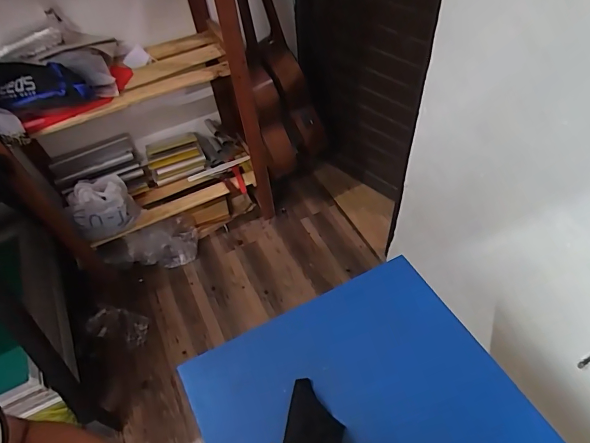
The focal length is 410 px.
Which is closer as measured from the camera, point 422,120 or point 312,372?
point 312,372

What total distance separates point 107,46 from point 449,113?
1.13 m

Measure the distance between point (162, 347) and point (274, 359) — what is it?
97.9cm

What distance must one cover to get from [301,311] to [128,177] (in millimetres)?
1242

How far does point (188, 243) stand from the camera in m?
1.84

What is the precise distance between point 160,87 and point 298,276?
34.92 inches

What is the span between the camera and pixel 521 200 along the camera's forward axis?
95.2 cm

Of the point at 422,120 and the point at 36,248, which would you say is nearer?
the point at 422,120

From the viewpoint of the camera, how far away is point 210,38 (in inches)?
57.29

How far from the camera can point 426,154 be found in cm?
121.9

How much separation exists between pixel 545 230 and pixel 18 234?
1665mm

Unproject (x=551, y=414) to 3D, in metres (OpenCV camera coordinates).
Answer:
(0.647, 0.487, 1.038)

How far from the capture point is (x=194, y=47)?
147.4cm

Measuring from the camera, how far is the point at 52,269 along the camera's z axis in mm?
1576

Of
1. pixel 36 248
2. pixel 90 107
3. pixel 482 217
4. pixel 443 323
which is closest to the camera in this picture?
pixel 443 323

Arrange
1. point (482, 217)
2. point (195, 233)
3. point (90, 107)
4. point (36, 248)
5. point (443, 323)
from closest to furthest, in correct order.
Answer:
point (443, 323) → point (482, 217) → point (90, 107) → point (36, 248) → point (195, 233)

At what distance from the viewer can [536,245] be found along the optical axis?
2.985 feet

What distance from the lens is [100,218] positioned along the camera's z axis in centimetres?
152.6

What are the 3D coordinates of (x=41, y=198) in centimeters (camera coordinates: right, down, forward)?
(-84.9, -7.7, 138.0)

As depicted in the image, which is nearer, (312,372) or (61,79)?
(312,372)

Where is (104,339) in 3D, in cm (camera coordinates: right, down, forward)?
(-75.4, 46.8, 163.4)

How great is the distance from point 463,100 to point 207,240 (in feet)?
4.22

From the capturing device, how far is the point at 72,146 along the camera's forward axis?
1600mm
